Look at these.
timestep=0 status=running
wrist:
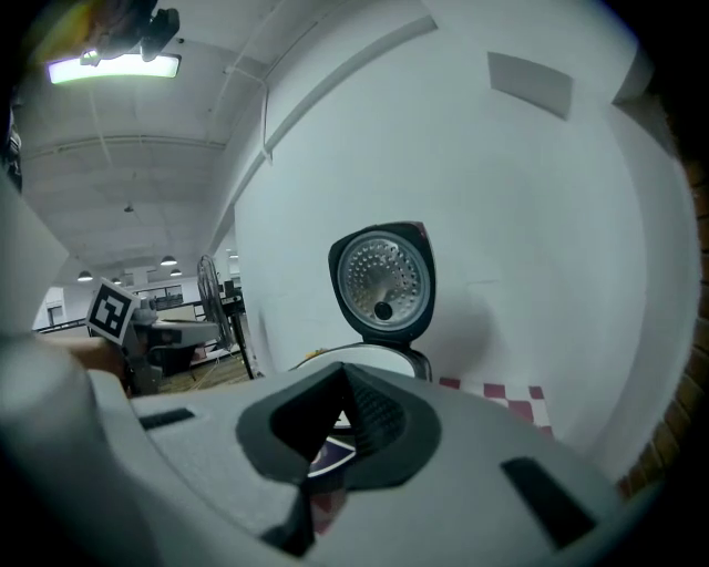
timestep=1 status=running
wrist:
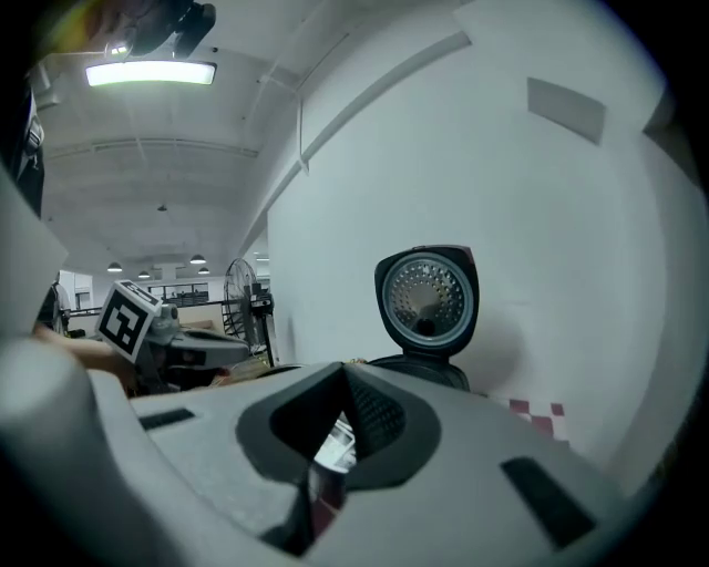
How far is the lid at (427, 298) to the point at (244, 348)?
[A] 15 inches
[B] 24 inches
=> A
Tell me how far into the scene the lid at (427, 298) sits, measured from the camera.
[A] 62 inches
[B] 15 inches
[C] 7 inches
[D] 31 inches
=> B
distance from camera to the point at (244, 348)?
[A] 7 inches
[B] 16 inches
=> A
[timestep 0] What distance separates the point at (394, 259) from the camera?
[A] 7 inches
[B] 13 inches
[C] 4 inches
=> B
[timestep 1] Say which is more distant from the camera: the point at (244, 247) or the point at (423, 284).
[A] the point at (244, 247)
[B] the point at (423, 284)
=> A
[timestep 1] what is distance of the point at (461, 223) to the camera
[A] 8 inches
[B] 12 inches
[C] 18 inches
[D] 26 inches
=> C
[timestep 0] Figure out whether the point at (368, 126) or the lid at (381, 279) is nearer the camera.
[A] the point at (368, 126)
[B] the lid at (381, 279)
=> B
